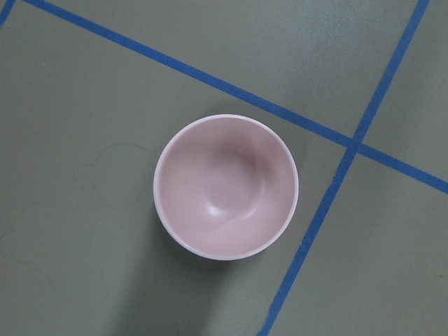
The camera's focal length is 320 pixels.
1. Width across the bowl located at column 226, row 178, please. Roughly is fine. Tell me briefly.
I'd estimate 0.12 m.
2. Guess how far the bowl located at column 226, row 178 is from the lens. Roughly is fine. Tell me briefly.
0.32 m.
